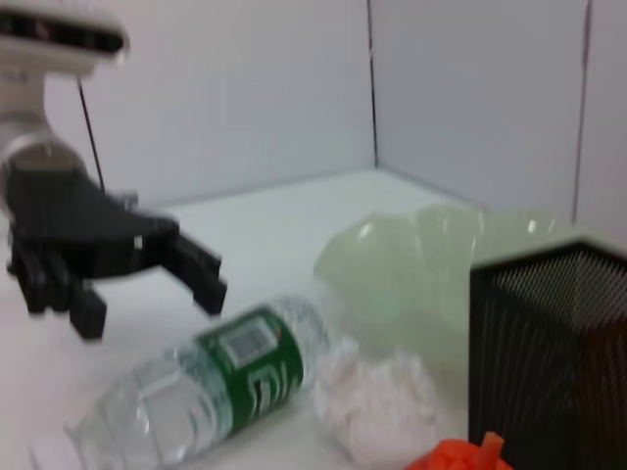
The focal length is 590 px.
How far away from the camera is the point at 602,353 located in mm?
238

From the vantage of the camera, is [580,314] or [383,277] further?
[383,277]

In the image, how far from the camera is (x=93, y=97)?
75.1cm

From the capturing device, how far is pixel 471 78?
26.43 inches

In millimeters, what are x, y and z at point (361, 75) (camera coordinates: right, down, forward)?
(61, -237, 875)

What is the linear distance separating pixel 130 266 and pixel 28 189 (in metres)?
0.079

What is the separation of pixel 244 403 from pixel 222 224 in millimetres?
416

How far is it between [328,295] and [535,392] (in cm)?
27.9

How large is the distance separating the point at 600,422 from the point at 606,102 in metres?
0.348

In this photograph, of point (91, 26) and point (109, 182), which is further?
point (109, 182)

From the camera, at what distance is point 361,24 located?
0.851 m

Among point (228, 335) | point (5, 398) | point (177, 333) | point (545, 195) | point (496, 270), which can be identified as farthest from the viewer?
point (545, 195)

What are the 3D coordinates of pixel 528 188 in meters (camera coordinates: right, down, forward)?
(0.218, -0.050, 0.623)

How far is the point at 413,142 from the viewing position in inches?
32.02

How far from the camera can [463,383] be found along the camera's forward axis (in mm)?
389

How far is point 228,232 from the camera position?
2.307ft

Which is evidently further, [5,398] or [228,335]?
[5,398]

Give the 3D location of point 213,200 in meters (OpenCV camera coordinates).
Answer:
(-0.151, -0.051, 0.838)

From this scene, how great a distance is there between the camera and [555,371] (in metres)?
0.244

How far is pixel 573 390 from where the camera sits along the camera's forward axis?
240 mm

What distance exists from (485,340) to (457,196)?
0.474 meters

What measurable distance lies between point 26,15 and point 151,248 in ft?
0.517

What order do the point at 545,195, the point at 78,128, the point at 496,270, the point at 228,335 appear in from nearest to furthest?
the point at 496,270 → the point at 228,335 → the point at 545,195 → the point at 78,128
